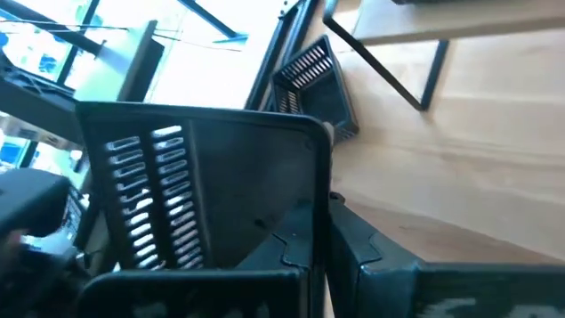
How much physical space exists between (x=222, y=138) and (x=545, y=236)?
279 mm

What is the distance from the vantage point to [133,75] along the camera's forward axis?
0.768 m

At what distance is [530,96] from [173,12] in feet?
11.843

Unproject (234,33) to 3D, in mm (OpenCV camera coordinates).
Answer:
(-449, -1175, 2705)

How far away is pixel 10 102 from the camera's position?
337mm

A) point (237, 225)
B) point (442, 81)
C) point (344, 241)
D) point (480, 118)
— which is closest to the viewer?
point (344, 241)

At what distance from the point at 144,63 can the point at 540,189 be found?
2.847ft

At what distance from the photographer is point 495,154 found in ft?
0.915

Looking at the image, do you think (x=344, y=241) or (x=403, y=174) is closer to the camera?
(x=344, y=241)

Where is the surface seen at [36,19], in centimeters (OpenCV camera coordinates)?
(-87.9, -50.0, 104.3)

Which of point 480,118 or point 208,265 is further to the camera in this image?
point 480,118

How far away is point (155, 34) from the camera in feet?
2.717

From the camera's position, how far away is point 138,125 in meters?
0.130

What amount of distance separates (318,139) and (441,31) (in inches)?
6.88

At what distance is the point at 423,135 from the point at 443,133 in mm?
21

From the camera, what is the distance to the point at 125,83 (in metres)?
0.759

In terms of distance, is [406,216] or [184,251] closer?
[184,251]

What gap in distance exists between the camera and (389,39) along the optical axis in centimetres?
23.1

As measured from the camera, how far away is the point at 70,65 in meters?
2.814

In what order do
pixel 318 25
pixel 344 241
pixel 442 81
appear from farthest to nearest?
1. pixel 318 25
2. pixel 442 81
3. pixel 344 241

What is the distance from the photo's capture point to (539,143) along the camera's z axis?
25.8 cm

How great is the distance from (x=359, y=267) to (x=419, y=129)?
1.052ft

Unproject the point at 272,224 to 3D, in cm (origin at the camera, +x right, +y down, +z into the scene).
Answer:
(-0.5, 3.3, 14.5)
